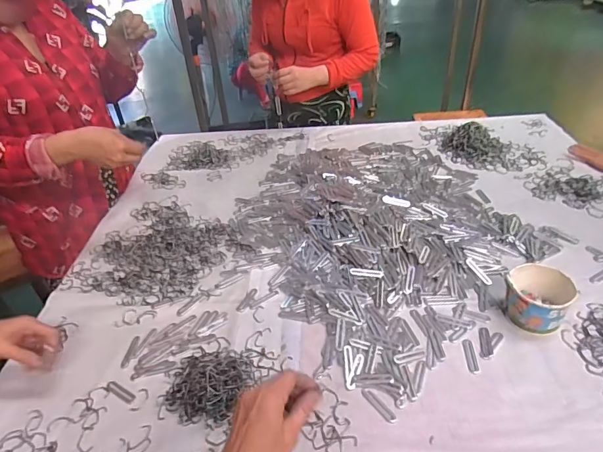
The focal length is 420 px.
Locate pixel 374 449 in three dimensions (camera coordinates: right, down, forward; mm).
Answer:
(92, 281, 530)

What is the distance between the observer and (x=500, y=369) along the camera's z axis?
0.60 meters

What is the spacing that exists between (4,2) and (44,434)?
0.86 metres

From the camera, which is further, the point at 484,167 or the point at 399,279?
the point at 484,167

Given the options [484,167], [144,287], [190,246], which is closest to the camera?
[144,287]

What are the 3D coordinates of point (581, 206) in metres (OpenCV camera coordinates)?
(0.607, -0.042, 0.910)

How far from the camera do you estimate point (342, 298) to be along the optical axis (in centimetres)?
73.1

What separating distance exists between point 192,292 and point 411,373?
1.358 ft

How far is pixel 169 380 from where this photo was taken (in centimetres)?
63.3

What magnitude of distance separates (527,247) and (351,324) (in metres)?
0.39

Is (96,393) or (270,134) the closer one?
(96,393)

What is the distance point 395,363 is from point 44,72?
890 mm

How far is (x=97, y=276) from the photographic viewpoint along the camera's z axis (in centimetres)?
84.7

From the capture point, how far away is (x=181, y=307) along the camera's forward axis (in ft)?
2.47

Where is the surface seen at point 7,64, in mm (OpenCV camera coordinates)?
(-569, -312, 814)

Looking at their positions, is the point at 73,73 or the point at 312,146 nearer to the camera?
the point at 73,73

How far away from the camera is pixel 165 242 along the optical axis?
90.9cm

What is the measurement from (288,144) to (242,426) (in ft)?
3.27

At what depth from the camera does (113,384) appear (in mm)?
637

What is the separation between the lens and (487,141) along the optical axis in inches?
45.46

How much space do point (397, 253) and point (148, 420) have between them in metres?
0.50

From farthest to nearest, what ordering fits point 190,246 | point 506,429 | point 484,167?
point 484,167
point 190,246
point 506,429

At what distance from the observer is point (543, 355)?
617mm
